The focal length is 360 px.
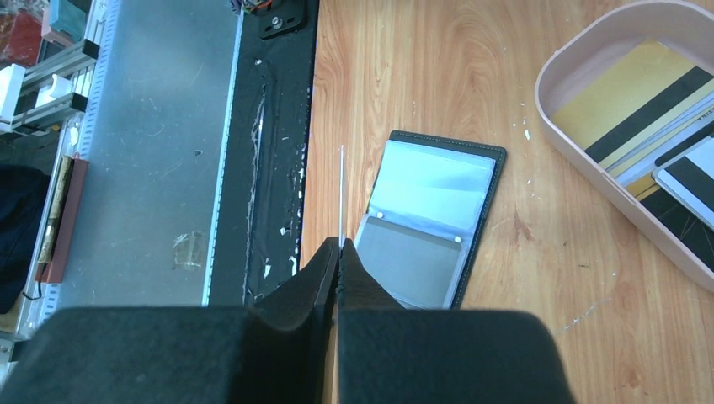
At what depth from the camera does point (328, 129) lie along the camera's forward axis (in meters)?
0.38

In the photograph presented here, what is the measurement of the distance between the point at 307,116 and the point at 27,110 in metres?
0.74

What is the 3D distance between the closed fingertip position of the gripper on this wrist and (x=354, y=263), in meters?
0.04

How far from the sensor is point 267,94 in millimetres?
433

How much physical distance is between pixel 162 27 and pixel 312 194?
1.461 ft

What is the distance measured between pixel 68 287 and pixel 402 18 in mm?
614

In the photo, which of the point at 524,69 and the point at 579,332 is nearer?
the point at 579,332

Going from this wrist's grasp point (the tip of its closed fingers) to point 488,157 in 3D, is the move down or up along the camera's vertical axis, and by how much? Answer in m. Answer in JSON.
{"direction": "up", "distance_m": 0.053}

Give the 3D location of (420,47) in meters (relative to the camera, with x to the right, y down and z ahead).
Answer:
(0.064, -0.147, 0.347)

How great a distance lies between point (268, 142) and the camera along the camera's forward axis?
418 mm

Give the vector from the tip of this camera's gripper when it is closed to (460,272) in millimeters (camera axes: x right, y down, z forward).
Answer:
(87, 35, 125)

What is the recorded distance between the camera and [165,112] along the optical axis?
1.740 feet

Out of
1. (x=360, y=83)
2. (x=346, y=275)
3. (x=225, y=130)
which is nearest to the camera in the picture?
(x=346, y=275)

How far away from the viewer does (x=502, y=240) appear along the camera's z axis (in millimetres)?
275

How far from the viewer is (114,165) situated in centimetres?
56.4

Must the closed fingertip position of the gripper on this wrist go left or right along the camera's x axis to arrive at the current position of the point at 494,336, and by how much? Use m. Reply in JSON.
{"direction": "right", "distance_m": 0.018}

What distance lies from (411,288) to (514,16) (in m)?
0.25

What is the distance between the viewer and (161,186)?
0.49 meters

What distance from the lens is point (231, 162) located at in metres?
0.44

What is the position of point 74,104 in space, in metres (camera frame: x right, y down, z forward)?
(-0.505, -0.172, 0.647)

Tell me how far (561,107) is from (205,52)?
1.519 ft

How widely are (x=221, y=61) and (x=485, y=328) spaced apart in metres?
0.53

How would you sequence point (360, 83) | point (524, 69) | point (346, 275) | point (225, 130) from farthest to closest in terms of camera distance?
point (225, 130) → point (360, 83) → point (524, 69) → point (346, 275)

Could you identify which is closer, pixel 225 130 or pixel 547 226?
pixel 547 226

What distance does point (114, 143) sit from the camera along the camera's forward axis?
0.58 metres

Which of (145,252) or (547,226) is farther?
(145,252)

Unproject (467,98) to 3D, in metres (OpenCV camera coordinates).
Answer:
(0.099, -0.088, 0.314)
